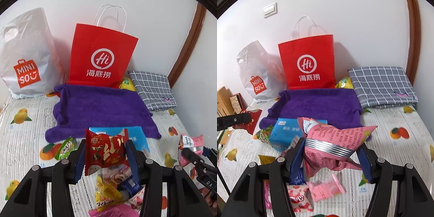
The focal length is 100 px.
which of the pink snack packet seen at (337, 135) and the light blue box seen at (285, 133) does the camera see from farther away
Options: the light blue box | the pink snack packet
the light blue box
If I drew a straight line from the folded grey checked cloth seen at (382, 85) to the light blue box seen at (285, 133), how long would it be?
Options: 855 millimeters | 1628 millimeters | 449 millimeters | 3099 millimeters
449 millimeters
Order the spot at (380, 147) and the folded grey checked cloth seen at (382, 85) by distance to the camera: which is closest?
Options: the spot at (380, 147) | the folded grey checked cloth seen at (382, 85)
the spot at (380, 147)
